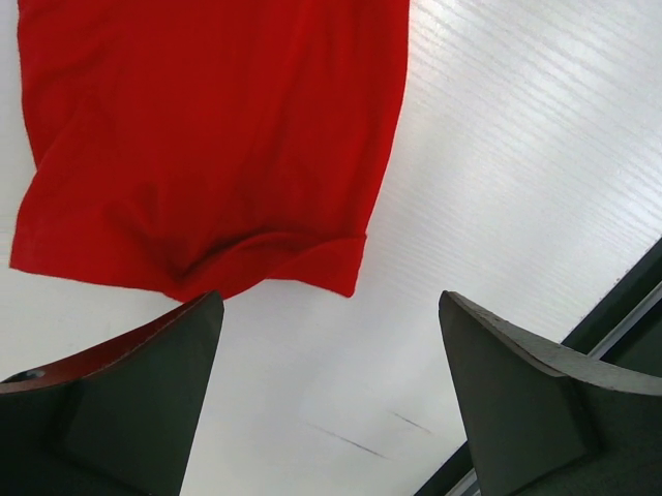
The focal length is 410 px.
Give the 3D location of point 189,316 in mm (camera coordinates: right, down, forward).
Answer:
(-42, 18, 119)

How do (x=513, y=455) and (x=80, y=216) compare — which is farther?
(x=80, y=216)

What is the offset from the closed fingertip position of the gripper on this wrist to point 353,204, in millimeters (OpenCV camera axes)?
(13, -45, 77)

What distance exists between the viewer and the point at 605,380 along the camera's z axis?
0.069 metres

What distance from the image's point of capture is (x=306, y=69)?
0.665ft

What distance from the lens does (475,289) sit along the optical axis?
251mm

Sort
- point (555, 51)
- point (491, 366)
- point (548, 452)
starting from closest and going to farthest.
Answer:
point (548, 452) < point (491, 366) < point (555, 51)

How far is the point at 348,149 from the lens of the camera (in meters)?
0.216

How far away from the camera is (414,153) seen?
8.72 inches

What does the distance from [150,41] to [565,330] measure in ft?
0.959

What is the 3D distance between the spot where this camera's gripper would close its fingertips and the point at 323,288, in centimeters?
10.6

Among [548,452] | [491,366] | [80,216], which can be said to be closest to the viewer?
[548,452]

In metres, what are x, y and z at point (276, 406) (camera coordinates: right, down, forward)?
(-0.042, 0.111, 0.295)

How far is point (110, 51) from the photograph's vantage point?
0.672 feet

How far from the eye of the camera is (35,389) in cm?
6.2

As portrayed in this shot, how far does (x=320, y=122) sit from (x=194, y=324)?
0.432 feet

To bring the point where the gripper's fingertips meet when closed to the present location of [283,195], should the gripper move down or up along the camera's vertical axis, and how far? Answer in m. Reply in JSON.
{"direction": "up", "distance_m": 0.050}

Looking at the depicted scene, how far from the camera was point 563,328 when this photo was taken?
0.844 feet

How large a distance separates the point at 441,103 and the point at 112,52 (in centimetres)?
17.1

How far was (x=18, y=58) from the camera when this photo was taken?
0.212m

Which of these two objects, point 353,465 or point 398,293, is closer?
point 398,293

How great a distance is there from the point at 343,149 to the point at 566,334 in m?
0.185

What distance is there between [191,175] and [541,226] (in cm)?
20.1

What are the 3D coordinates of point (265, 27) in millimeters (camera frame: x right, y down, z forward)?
(-33, -111, 197)

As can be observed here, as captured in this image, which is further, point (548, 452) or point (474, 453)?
point (474, 453)

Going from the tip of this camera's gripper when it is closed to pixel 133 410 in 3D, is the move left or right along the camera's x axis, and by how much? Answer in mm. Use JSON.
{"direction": "left", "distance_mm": 41}

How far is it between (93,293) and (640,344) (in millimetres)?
358
